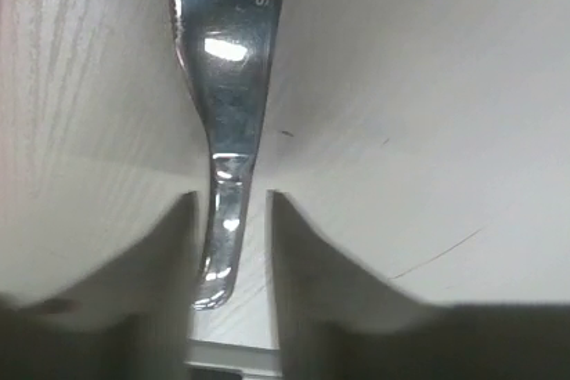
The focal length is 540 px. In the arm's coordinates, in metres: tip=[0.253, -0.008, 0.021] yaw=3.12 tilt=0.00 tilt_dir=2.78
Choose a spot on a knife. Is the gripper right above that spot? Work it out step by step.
Knife: at (241, 42)
Where the gripper would land: (229, 207)
Offset right in the picture ≈ 0.004 m
Offset up in the picture ≈ 0.062 m
Picture right, in the arm's axes = (cos(yaw), sin(yaw)) = (cos(3.12), sin(3.12)) = (-1.000, 0.022)
Picture up, in the arm's axes = (-sin(yaw), cos(yaw)) = (-0.022, -1.000)
Move = offset right · picture right + offset up · picture up = 0.004 · (-1.000, 0.022) + 0.062 · (-0.022, -1.000) = (-0.005, -0.062) m
Goal = tip + move = (0.253, -0.008) + (-0.005, -0.062) = (0.248, -0.070) m
Length of the move = √((-0.005)² + (-0.062)²) = 0.062 m
Lined up (within 0.02 m)? 0.062 ≥ 0.02, so no
